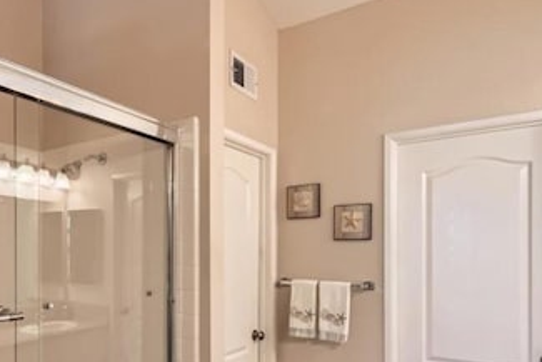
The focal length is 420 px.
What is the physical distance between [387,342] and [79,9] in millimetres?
2437

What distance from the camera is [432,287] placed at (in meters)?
2.37

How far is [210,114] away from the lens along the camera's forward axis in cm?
184

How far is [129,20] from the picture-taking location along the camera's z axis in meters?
2.10

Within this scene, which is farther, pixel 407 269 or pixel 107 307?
pixel 407 269

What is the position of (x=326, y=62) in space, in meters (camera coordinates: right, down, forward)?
(0.28, -0.66, 2.73)

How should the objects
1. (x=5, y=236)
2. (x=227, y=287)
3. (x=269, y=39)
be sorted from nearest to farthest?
(x=5, y=236), (x=227, y=287), (x=269, y=39)

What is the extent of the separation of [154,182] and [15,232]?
0.72 metres

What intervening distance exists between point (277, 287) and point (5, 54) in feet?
6.70

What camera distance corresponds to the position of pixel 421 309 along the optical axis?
2372 mm

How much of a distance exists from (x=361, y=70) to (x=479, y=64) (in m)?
0.55

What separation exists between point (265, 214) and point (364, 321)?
0.82 metres

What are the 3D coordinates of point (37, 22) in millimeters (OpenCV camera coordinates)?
(-1363, -909, 2386)

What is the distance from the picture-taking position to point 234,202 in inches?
96.5

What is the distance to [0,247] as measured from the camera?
1.84 m

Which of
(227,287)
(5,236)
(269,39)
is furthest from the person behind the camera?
(269,39)

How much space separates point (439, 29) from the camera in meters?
2.52

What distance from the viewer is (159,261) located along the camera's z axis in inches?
72.2

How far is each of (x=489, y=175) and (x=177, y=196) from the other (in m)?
1.53

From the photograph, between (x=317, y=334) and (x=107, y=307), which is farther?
(x=317, y=334)

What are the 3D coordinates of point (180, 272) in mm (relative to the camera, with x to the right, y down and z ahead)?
(-403, 404, 1780)

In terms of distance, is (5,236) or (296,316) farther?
(296,316)

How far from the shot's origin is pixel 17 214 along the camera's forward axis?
1.86m
